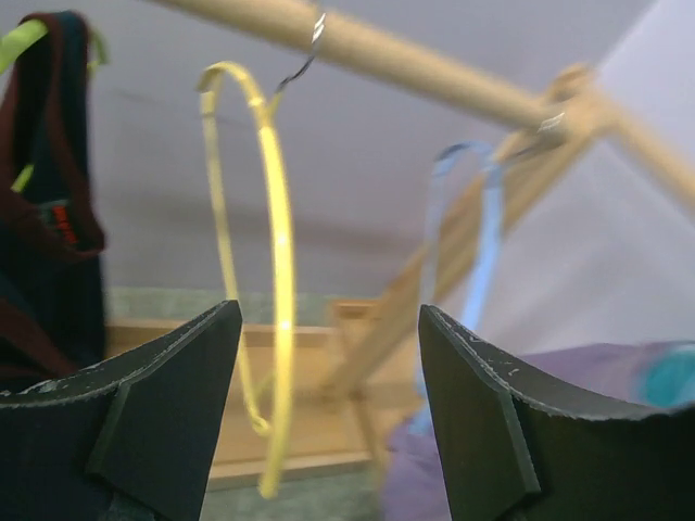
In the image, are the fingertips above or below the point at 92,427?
above
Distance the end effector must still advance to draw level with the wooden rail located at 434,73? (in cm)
20.3
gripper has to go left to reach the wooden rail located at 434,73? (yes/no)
no
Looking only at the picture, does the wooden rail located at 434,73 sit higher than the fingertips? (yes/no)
yes
